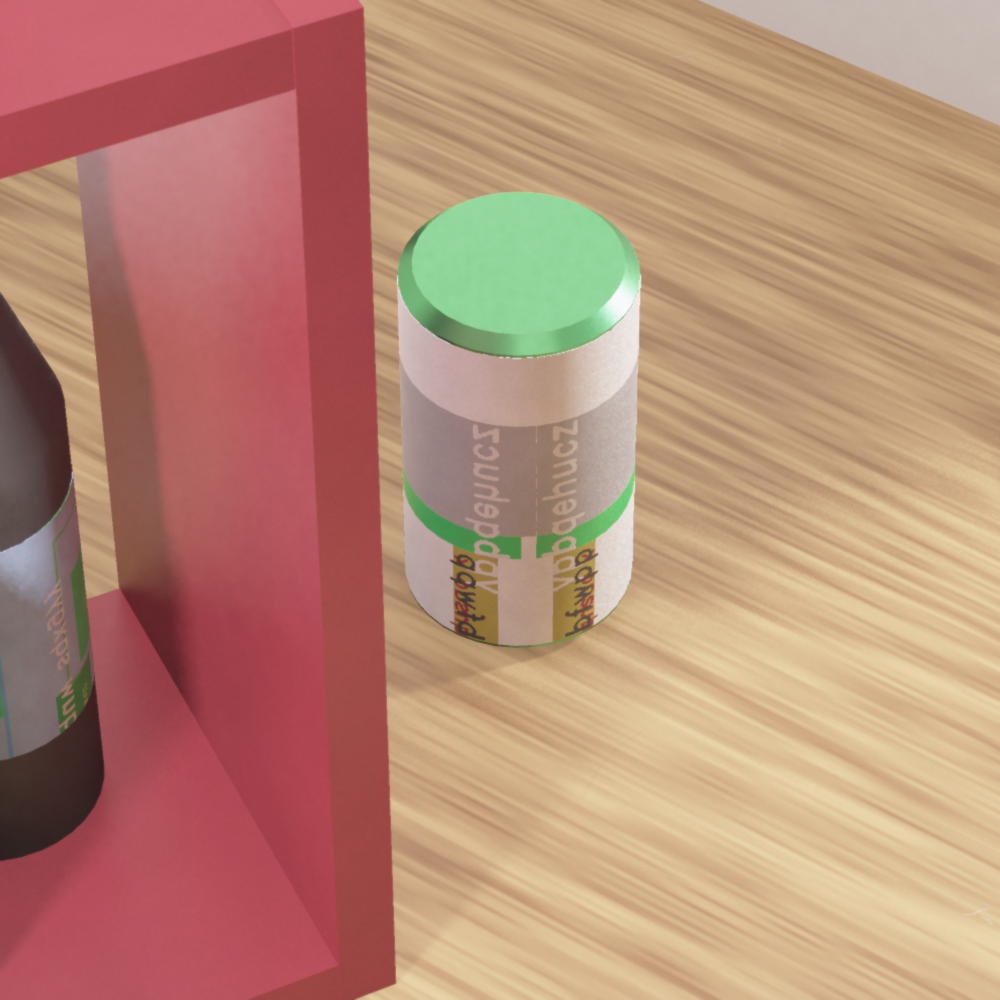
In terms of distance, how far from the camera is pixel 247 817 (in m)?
1.10

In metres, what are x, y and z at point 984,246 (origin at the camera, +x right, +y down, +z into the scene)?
(0.154, -0.080, 1.286)

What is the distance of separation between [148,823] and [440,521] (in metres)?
0.12

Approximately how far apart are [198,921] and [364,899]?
0.05 meters

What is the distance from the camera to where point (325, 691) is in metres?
0.99

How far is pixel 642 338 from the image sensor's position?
1256 millimetres

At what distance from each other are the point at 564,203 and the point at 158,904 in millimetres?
221

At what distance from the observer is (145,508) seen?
3.603ft

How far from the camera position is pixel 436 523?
113.6 cm

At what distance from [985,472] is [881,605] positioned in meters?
0.07

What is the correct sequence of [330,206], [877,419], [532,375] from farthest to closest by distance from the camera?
[877,419] > [532,375] > [330,206]

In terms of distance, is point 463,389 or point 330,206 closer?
point 330,206

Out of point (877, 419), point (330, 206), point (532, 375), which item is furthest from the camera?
point (877, 419)

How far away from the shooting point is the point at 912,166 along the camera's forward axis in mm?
1314

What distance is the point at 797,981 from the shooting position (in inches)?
42.43

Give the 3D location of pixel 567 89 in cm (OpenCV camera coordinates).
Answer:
(2.2, -13.6, 134.2)

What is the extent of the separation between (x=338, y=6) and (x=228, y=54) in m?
0.03

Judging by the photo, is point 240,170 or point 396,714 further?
point 396,714

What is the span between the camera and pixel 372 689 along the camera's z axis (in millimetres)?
993

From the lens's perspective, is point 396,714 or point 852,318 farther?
point 852,318

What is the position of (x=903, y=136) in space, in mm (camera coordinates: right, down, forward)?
(132, -119, 1325)

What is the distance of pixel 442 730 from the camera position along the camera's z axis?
3.745ft

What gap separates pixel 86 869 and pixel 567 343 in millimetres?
191
